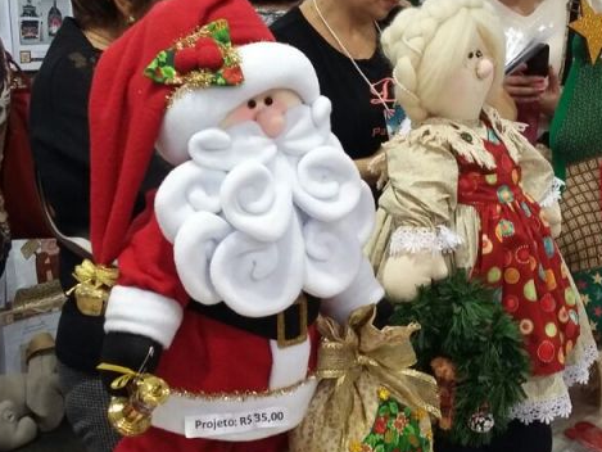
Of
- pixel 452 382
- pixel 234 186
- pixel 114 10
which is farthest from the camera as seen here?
pixel 114 10

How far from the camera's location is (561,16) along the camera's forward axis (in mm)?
2196

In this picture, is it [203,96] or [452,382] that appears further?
[452,382]

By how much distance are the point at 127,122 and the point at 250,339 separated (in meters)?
0.26

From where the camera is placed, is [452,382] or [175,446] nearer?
[175,446]

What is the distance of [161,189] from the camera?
1053 millimetres

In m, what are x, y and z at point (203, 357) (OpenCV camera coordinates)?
(-0.10, 0.14, 1.09)

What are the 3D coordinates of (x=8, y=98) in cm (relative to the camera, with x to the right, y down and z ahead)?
(-55, -24, 205)

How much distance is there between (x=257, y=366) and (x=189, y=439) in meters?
0.11

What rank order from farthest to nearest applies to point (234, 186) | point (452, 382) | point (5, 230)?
point (5, 230), point (452, 382), point (234, 186)

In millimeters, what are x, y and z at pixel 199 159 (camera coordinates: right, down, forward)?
(-99, -65, 1053)

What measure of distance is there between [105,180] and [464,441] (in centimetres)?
60

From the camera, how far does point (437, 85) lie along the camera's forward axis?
1.41 metres

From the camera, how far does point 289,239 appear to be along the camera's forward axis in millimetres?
1078

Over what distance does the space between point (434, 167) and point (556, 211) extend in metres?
0.27

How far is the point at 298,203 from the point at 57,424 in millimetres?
2397

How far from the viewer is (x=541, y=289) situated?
1.42 meters

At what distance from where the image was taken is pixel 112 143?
1.11 meters

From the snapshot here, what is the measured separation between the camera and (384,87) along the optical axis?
181cm

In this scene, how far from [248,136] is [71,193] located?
53 centimetres

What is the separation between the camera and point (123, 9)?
1.62 metres

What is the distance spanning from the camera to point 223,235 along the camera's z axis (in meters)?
1.04

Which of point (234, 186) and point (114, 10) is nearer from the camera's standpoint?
point (234, 186)
